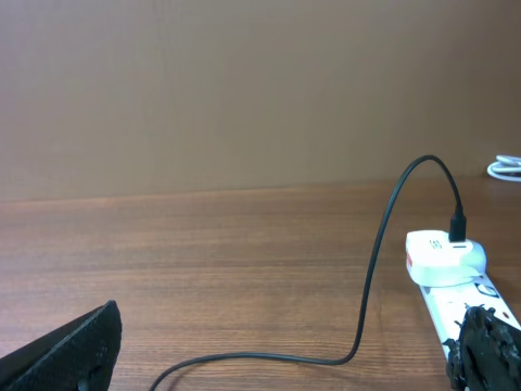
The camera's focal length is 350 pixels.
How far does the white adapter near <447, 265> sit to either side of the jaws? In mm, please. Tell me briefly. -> From here, 144 millimeters to the right.
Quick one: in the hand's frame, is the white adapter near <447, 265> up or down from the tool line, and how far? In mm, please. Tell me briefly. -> It's 124 millimeters down in the gripper's frame.
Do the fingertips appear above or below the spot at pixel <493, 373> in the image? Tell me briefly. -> The fingertips appear above the spot at pixel <493, 373> in the image.
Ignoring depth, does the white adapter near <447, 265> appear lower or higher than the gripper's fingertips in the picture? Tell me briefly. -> The white adapter near <447, 265> is higher in the picture.
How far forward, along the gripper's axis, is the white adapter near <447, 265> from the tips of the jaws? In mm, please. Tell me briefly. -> The white adapter near <447, 265> is 198 millimeters ahead.
